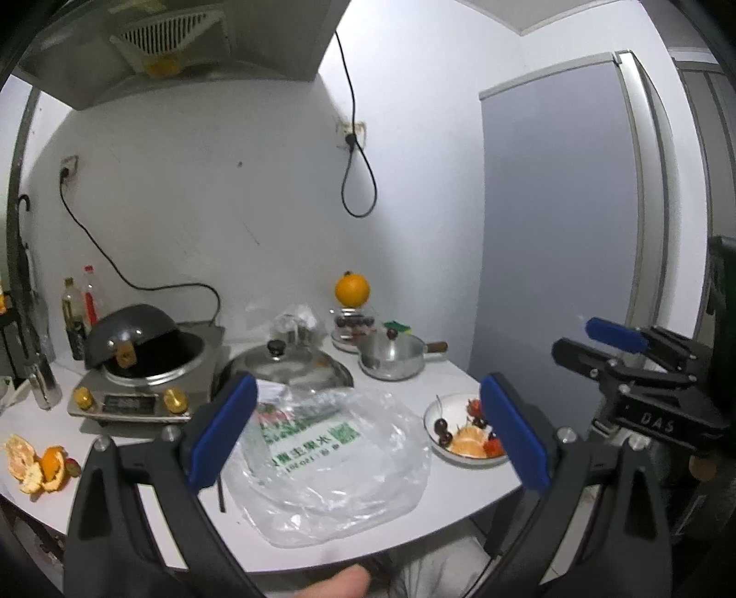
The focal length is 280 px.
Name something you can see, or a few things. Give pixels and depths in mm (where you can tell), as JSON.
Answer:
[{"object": "dark wok", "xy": [147, 368], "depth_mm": 424}, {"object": "crumpled clear plastic bag", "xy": [331, 460]}]

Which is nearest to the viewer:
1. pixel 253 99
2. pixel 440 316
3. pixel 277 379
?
pixel 277 379

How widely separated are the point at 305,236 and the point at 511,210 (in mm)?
594

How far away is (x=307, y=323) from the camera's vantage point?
73.9 centimetres

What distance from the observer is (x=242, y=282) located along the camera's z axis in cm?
78.4

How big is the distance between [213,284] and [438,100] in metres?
1.010

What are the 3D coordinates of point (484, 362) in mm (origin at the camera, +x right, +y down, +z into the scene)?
(369, 204, 811)

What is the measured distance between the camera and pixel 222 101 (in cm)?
62.1

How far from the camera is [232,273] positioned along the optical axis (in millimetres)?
766

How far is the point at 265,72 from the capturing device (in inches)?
24.51

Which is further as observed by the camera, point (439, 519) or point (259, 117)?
point (259, 117)

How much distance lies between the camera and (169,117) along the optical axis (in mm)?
571

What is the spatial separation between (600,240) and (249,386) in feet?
2.127

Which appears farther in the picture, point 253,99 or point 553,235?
point 253,99

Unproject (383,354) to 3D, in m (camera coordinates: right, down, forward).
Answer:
(0.043, 0.141, 0.686)

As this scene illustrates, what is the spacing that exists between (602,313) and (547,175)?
1.143 feet

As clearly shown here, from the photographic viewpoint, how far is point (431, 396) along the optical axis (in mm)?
575

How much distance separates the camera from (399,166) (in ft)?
2.828
